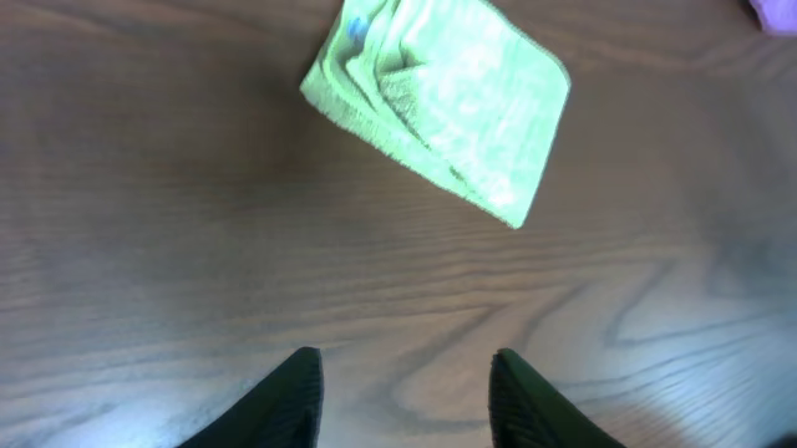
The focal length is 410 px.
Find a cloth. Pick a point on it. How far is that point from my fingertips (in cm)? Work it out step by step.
Where the fingertips would meet: pixel (397, 367), depth ≈ 9.5 cm
Cloth: pixel (455, 125), depth ≈ 24.1 cm
Forward = object depth - fingertip depth = 24.1 - 9.5 = 14.6 cm
Right of the fingertips ≈ 3.3 cm
Down from the fingertips ≈ -9.3 cm
Straight-line distance = √(forward² + right² + down²) = √(14.6² + 3.3² + (-9.3)²) = 17.6 cm
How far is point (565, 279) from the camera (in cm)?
30.1
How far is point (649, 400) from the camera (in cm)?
32.0
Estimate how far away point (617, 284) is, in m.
0.322
